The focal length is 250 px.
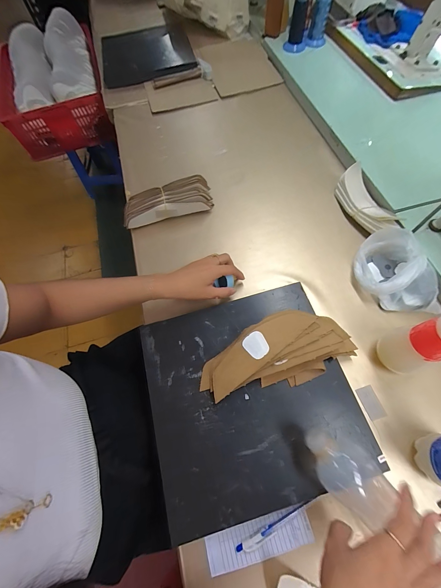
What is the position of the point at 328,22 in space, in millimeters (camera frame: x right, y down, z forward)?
(325, -816, 752)

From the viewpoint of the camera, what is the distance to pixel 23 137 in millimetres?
980

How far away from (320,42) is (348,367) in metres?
1.00

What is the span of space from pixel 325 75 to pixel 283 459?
105.0 cm

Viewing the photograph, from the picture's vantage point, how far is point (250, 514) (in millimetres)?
326

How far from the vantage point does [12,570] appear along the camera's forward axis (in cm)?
17.6

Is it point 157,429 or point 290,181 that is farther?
point 290,181

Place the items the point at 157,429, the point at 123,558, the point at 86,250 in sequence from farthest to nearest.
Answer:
the point at 86,250, the point at 123,558, the point at 157,429

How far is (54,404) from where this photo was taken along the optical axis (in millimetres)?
258

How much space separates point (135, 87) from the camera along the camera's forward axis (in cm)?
78.6

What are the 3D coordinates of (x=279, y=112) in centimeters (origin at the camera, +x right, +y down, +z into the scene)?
(17.4, -53.5, 73.8)

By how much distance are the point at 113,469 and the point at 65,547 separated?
17.1cm

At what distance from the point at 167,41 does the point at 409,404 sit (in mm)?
1258

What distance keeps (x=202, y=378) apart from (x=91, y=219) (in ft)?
5.19

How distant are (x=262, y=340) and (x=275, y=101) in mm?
743

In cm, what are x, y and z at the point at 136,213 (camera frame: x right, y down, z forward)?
(-17.6, -16.8, 52.3)

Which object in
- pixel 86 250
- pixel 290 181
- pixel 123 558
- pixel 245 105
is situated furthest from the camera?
pixel 86 250

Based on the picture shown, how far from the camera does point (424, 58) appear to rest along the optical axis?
0.68m

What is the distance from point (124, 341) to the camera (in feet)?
2.00

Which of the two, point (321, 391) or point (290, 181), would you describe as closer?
point (321, 391)

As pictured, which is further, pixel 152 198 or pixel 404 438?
pixel 152 198

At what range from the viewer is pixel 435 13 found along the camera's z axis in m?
0.62

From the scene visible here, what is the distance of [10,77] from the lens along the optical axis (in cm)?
114.1
